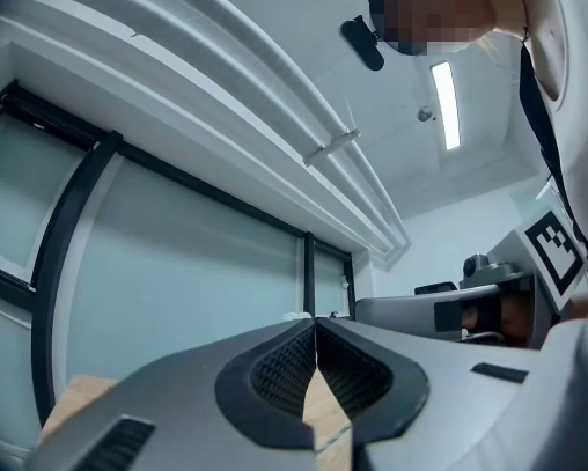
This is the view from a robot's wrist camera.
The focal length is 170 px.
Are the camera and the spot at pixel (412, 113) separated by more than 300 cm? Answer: Nope.
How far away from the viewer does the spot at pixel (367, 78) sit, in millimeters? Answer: Its depth is about 1388 mm.
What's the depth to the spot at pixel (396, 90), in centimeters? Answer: Estimated at 145.1 cm.
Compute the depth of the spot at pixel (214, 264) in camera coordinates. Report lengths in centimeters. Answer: Roughly 102.7 cm from the viewpoint.
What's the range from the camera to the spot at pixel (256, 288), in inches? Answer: It's about 47.4 in away.
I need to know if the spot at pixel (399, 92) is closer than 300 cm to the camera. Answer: Yep.
